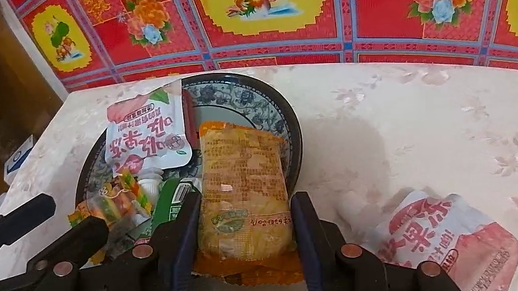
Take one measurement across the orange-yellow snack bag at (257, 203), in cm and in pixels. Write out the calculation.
Real size ≈ 3.6 cm
Edge pixels: (202, 202), (288, 205)
Size in the image = √((288 - 202)² + (205 - 202)²) = 86 px
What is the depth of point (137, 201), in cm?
15.7
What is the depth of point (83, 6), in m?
0.26
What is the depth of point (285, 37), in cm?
24.7
